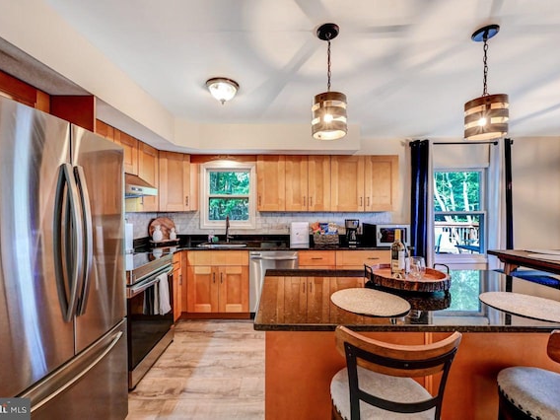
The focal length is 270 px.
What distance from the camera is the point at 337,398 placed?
43.3 inches

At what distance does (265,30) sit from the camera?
167cm

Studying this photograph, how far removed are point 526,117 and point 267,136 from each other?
312cm

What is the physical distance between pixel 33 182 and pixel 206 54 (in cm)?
140

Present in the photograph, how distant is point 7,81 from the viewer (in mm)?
1464

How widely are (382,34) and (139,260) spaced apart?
8.48ft

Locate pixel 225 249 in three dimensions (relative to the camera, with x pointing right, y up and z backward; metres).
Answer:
(-0.69, -0.50, -3.40)

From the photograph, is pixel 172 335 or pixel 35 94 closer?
pixel 35 94

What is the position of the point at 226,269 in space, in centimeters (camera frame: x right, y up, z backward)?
(-68, -75, -340)

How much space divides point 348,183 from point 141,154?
267cm

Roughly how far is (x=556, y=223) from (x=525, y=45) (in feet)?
11.7

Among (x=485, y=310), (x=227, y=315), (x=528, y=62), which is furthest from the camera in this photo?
(x=227, y=315)

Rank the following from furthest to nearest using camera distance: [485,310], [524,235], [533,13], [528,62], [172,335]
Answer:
[524,235] → [172,335] → [528,62] → [533,13] → [485,310]

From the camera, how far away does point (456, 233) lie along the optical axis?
13.9 ft

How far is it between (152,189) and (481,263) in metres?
4.66

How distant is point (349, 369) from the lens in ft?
3.20

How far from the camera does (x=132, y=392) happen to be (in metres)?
2.09

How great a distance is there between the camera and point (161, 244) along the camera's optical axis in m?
3.56

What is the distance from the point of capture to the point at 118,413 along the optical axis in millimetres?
1643

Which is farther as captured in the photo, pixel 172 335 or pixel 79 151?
pixel 172 335

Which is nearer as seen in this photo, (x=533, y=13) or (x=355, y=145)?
(x=533, y=13)

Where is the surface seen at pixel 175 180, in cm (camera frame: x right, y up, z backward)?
(-140, 39, -360)

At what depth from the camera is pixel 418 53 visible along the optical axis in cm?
192
